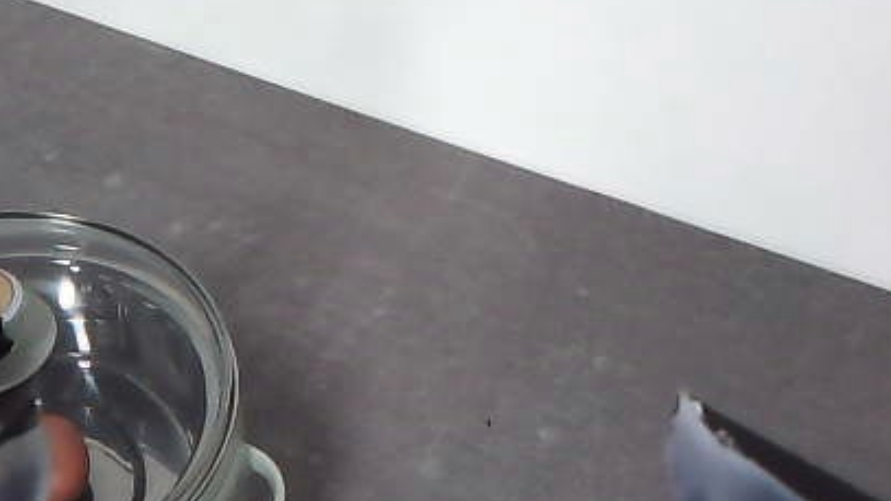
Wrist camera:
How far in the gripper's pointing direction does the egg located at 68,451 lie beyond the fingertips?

roughly 313 mm

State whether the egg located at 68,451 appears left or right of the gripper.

left

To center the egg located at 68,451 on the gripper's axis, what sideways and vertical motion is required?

148 mm to the left and 215 mm down

